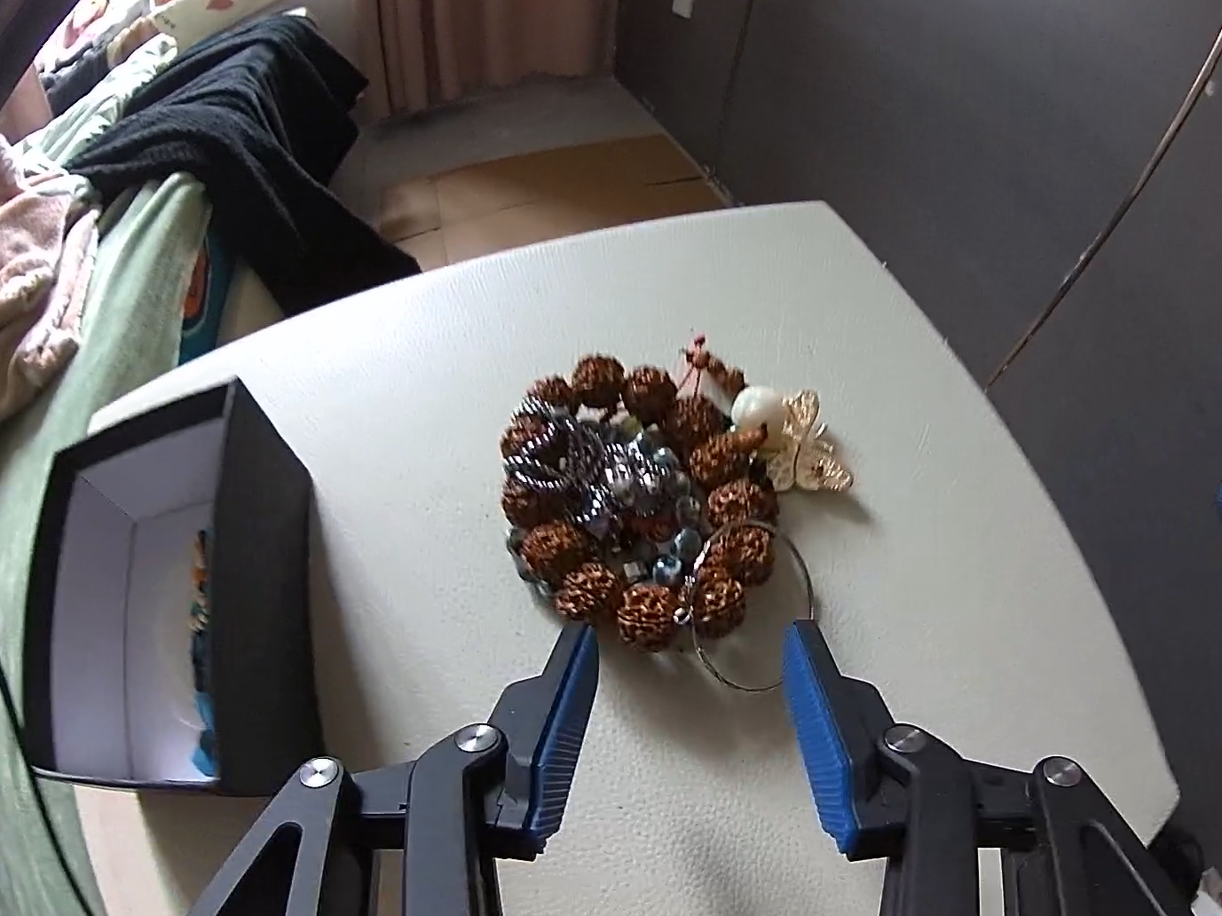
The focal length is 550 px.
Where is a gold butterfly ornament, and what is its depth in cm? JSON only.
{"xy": [798, 454], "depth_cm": 18.7}
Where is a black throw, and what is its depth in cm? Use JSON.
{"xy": [275, 214], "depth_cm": 42.3}
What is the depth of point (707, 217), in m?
0.250
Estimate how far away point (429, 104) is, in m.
1.030
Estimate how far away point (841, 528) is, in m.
0.181
